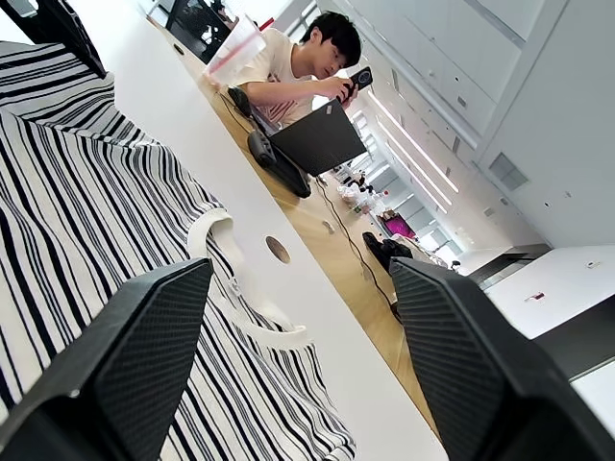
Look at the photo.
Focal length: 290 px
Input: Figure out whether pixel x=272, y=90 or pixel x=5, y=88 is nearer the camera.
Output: Pixel x=5, y=88
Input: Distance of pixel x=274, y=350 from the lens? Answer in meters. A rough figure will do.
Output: 0.25 meters
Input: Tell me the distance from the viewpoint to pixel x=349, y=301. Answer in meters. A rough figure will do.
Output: 0.52 meters
